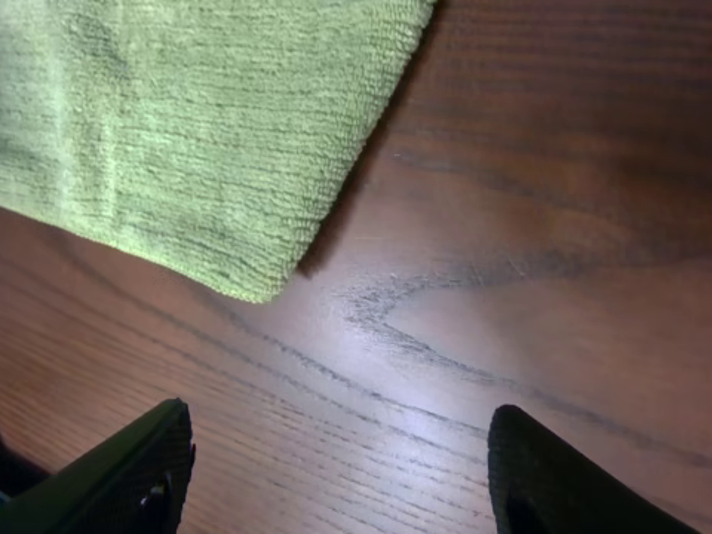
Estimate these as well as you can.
Straight-line distance, the point at x=208, y=51 to the point at x=248, y=371 (centimeters)?

Around 13.2 cm.

Distance of the point at x=466, y=63 relative to the point at x=705, y=438 (centimeters)?

Around 13.4 cm.

How far does the camera sit from the point at x=626, y=457 (centimeters)?

Around 15.5 cm.

quick q: the point at x=705, y=438 under 10 cm from the cam?

No.

What distance separates the point at x=432, y=156 from the point at x=626, y=457 (centimeters)?

Around 11.4 cm.

closer to camera: the point at x=432, y=156 or the point at x=248, y=371?

The point at x=432, y=156.

